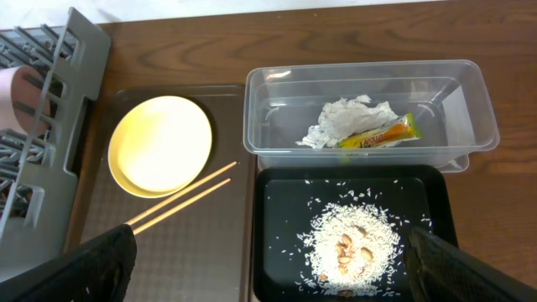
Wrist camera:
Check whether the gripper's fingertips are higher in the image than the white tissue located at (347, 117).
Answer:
no
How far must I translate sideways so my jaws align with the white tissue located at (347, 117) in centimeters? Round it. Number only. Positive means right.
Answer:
+13
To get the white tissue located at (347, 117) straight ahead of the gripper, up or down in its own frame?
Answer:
down
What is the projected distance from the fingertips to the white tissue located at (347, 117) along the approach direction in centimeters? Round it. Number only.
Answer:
35
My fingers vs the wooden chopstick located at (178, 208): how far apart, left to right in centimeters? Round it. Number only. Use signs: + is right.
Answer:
-14
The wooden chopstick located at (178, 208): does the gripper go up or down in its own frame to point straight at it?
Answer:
down
